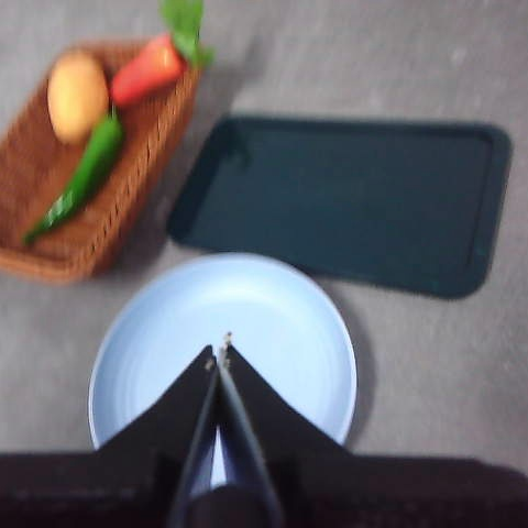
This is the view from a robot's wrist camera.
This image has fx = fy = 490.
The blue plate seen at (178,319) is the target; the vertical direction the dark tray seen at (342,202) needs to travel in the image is down.
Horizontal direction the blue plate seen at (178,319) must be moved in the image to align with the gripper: right.
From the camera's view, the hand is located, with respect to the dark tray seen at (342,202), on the left.
